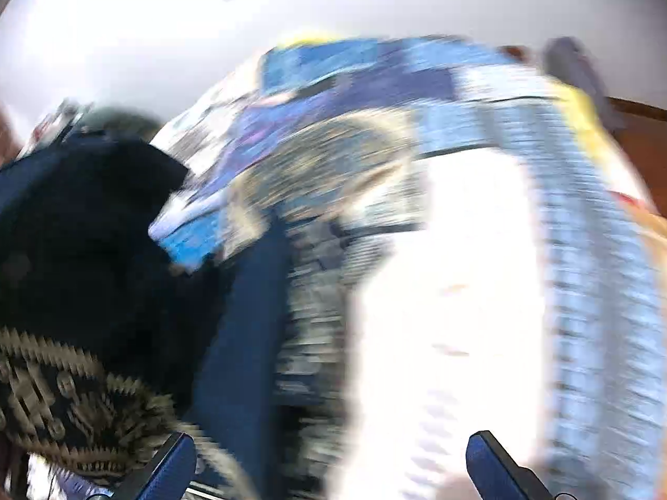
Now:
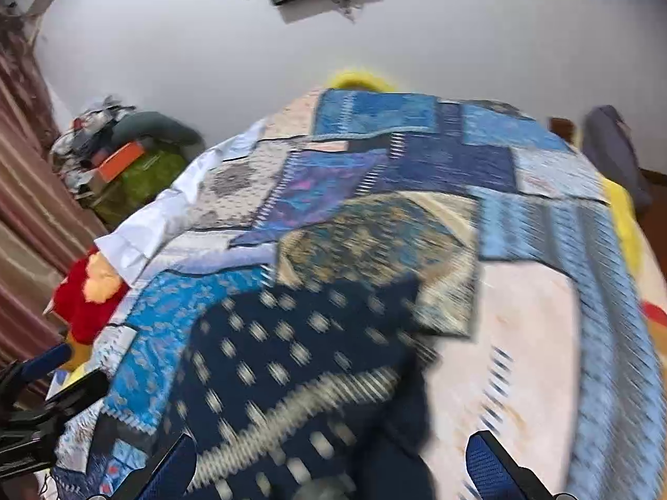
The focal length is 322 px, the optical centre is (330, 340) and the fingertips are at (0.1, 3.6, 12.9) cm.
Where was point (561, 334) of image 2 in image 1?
[517, 207]
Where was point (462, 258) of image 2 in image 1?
[406, 157]
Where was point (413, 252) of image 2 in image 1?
[355, 161]
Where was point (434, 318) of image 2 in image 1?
[380, 216]
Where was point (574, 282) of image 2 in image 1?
[525, 162]
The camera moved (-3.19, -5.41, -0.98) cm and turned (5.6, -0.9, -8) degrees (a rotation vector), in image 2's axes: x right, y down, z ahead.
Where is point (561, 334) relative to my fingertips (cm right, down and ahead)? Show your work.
In image 1: (517, 207)
Lens distortion: too large to triangulate
Depth by eye ≈ 20.6 cm
Right of the camera ≈ 18.2 cm
Down from the camera ≈ -0.4 cm
From the fingertips = (right, down, depth) - fingertips = (18.2, -0.4, 20.6) - (0.1, 3.6, 12.9) = (18.1, -4.0, 7.7) cm
Between the fingers? no
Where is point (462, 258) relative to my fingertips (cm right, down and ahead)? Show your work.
In image 1: (406, 157)
Lens distortion: too large to triangulate
Depth by eye ≈ 28.2 cm
Right of the camera ≈ 12.6 cm
Down from the camera ≈ -7.8 cm
From the fingertips = (right, down, depth) - fingertips = (12.6, -7.8, 28.2) - (0.1, 3.6, 12.9) = (12.5, -11.4, 15.3) cm
Between the fingers? no
